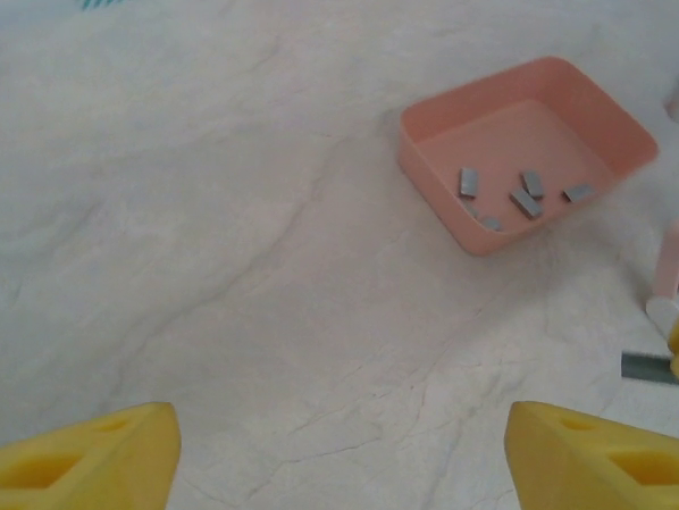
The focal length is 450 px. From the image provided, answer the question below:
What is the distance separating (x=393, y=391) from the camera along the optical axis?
28.6 cm

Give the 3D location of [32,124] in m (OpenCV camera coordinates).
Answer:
(-0.258, -0.110, 0.371)

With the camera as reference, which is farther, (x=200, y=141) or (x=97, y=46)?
(x=97, y=46)

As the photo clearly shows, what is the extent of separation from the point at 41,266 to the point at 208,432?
0.556ft

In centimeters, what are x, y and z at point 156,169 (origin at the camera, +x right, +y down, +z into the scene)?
(-14.7, -6.8, 35.6)

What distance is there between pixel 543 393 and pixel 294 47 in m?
0.375

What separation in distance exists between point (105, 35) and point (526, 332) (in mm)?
462

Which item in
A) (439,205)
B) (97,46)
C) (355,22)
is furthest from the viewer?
(355,22)

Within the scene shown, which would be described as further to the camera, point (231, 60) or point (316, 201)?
point (231, 60)

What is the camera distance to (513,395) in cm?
29.0

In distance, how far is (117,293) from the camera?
0.304m

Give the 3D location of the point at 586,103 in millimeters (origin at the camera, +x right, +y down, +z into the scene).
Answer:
(216, -132, 388)

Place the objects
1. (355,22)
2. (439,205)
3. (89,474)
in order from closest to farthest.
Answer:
(89,474) → (439,205) → (355,22)

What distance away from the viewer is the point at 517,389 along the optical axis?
29.2 cm

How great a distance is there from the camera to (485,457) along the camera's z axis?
10.64 inches

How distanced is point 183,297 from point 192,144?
13.8 cm

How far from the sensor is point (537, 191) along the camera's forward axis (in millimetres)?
363

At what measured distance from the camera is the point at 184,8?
1.495 ft

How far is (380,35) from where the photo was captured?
45.5cm

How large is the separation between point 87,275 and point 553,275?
0.338 metres

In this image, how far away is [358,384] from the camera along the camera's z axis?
286mm

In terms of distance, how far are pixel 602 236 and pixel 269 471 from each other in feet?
0.998

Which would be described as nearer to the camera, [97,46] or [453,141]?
[453,141]
